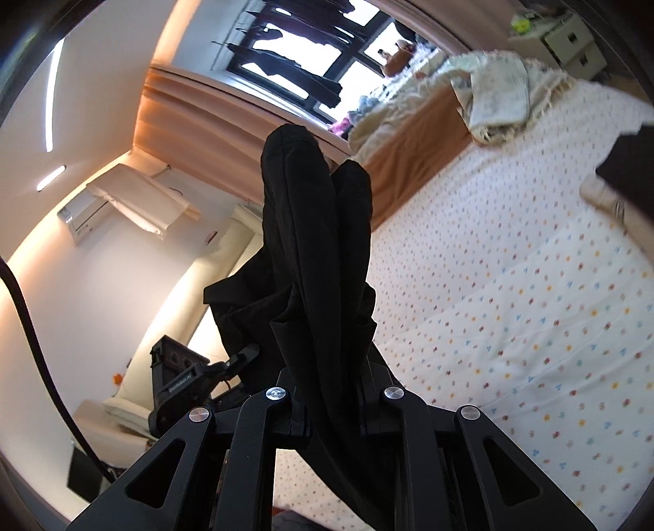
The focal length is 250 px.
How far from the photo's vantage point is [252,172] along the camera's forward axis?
1.711 m

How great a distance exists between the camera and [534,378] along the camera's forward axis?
0.185 m

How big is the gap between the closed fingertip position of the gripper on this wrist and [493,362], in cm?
23.5

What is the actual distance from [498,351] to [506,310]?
0.056 m

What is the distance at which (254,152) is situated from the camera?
157.8 centimetres

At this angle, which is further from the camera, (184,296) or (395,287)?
(184,296)

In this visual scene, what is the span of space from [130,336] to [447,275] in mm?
1611

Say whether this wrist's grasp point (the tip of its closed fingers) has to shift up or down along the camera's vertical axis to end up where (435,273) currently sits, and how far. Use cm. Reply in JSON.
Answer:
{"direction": "up", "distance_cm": 4.8}

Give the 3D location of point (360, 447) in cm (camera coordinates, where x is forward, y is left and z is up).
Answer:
(8.0, -1.1, -6.4)

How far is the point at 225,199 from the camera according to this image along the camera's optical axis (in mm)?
1964

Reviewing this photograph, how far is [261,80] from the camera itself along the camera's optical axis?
1.823 metres

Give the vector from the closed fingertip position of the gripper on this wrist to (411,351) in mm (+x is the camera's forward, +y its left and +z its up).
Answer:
(258, -131, -82)

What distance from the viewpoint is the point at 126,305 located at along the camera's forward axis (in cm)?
117.8

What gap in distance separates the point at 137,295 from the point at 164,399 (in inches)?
59.45

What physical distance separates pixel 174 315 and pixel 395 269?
50.96 inches

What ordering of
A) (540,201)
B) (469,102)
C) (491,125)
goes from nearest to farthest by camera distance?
(540,201)
(491,125)
(469,102)

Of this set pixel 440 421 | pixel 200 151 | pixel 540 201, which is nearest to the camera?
pixel 440 421

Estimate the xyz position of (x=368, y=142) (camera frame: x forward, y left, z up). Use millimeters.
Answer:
(868, -143, 534)

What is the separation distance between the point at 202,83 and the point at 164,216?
3.207 feet

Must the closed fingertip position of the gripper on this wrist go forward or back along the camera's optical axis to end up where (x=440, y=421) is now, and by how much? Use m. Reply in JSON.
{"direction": "back", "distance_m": 0.064}

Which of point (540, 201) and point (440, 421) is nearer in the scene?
point (440, 421)

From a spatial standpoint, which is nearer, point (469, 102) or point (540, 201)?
point (540, 201)

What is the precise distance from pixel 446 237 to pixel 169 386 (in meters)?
0.521

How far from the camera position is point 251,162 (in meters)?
1.650

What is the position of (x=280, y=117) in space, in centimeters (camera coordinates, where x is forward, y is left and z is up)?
(133.8, 32.4, 104.0)

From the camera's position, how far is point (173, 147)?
1.559 m

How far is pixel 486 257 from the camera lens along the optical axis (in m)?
0.345
